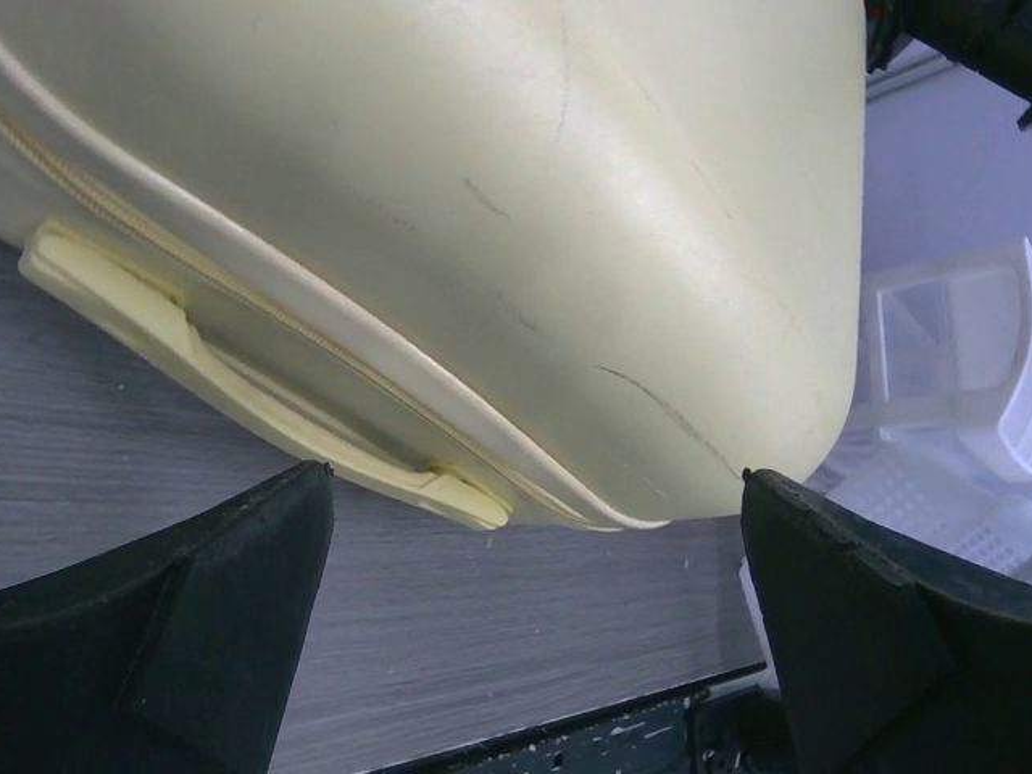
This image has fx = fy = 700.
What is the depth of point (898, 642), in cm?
8.2
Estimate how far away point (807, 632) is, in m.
0.110
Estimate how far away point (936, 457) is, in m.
0.597
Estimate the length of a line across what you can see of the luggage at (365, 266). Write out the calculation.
Real size ≈ 30.7 cm
Endpoints: (21, 266), (858, 266)
Size in pixels = 858 - 21 = 837 px
